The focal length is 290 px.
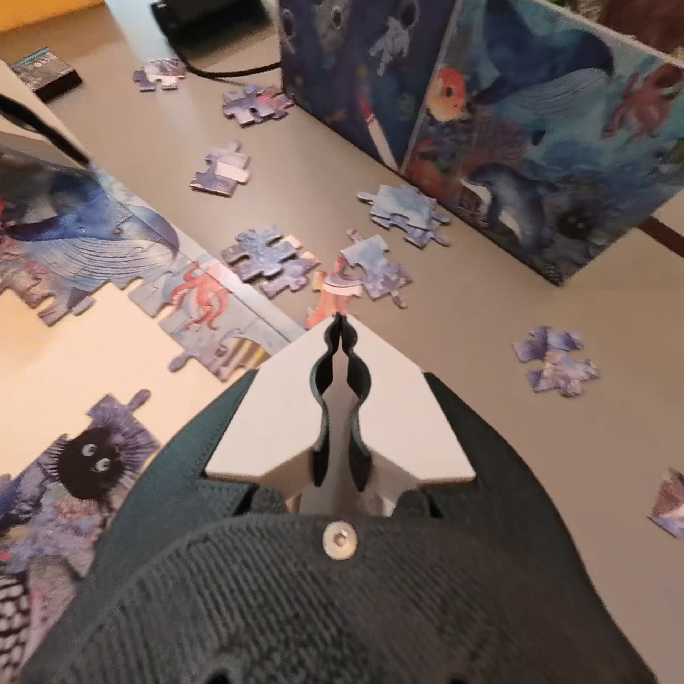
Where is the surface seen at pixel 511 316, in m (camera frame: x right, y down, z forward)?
(0.119, -0.018, 0.202)

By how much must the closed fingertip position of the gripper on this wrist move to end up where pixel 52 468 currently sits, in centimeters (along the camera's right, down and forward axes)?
(-16.2, 8.5, 0.8)

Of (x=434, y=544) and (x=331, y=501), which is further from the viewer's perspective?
(x=331, y=501)

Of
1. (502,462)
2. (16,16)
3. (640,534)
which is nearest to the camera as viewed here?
(502,462)

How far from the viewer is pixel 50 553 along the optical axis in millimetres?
147

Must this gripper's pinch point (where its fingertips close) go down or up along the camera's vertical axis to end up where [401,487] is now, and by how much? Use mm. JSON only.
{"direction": "down", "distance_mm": 49}

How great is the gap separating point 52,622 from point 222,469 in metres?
0.17

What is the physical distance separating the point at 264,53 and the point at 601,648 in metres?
0.44

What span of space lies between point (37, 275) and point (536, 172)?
0.34 metres

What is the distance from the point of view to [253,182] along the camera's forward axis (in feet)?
0.78

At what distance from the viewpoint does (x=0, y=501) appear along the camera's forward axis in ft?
0.51

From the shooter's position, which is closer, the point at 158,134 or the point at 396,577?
the point at 396,577

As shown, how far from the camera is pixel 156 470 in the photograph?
0.07 meters

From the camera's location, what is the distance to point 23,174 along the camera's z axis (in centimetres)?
23.3

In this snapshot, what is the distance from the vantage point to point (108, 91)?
0.27 m

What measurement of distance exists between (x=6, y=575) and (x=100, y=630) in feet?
0.61

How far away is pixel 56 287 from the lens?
0.20 m

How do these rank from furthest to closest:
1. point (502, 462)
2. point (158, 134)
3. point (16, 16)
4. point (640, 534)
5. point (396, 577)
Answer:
point (16, 16) → point (158, 134) → point (640, 534) → point (502, 462) → point (396, 577)

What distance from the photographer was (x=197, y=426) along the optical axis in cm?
7.6

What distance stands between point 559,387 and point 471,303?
76 millimetres

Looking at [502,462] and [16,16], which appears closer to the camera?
[502,462]

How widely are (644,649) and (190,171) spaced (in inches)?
16.29

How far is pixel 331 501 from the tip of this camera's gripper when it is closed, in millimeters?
103

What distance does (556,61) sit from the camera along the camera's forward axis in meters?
0.15

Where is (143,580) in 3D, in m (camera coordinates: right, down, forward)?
(-0.031, 0.038, 0.045)

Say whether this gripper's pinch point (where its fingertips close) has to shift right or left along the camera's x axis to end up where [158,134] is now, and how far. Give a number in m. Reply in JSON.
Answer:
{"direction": "left", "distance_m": 0.163}

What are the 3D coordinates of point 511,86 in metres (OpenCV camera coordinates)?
(0.096, -0.145, 0.163)
